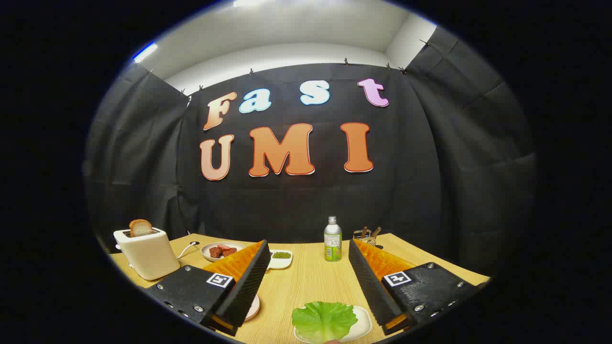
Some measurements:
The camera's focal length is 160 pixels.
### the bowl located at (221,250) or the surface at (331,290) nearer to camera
Comparing the bowl located at (221,250) and the surface at (331,290), the smaller distance from the camera belongs to the surface at (331,290).

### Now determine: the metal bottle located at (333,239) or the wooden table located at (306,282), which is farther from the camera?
Comparing how far the metal bottle located at (333,239) and the wooden table located at (306,282) are from the camera, the farther is the metal bottle.

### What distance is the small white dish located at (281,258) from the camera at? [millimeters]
The depth of the small white dish located at (281,258) is 515 millimeters.

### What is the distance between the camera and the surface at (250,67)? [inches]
Seen from the camera, the surface at (250,67) lies at a depth of 42.6 inches.

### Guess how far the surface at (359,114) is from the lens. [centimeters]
The range from the camera to the surface at (359,114) is 84.4 centimeters.

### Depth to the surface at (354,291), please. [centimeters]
From the lens, the surface at (354,291) is about 30.2 centimeters away.

